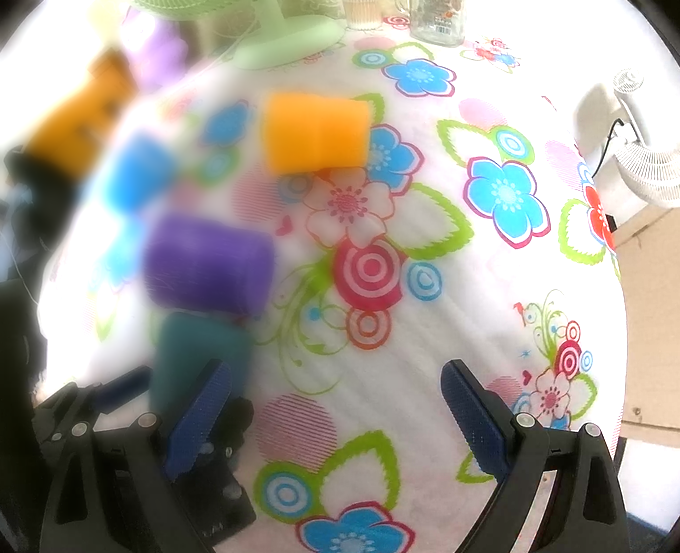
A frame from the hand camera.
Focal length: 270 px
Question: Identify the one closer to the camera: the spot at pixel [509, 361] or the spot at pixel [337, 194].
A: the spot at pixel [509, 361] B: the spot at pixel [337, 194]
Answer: A

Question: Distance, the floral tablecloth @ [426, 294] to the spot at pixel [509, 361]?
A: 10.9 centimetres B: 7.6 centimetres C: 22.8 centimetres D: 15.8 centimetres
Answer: B

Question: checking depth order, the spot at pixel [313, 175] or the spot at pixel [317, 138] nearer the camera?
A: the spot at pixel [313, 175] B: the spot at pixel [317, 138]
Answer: B

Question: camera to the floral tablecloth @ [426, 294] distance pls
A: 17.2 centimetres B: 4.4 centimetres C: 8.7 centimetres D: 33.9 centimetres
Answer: A

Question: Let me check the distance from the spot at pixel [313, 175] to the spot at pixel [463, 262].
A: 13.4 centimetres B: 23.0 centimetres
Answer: A

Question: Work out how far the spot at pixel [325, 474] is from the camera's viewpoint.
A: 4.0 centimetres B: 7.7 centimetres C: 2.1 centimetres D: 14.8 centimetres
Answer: D

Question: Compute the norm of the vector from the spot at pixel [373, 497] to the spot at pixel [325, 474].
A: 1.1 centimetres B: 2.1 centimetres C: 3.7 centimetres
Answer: C

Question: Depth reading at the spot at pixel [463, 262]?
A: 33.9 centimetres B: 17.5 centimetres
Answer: B

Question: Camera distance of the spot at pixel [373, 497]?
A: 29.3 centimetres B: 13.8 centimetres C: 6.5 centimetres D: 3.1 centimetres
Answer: B

